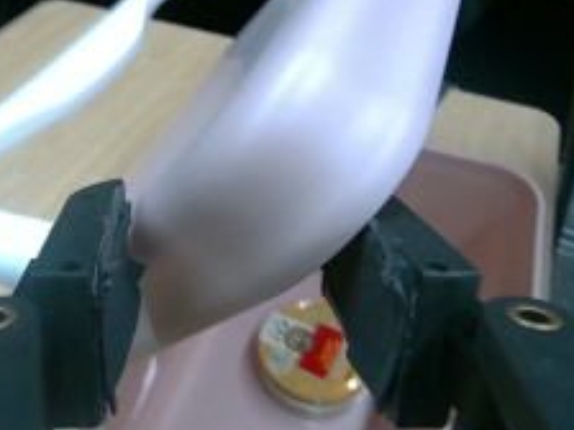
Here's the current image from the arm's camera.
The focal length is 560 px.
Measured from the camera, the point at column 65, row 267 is 3 inches away.
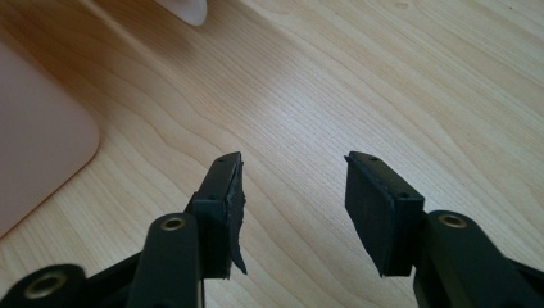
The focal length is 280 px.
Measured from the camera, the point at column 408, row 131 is 7 inches away.
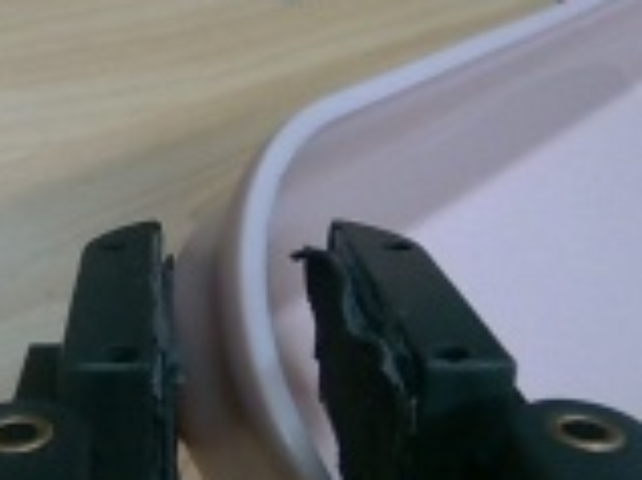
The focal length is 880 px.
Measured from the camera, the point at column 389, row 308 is 4 inches away.
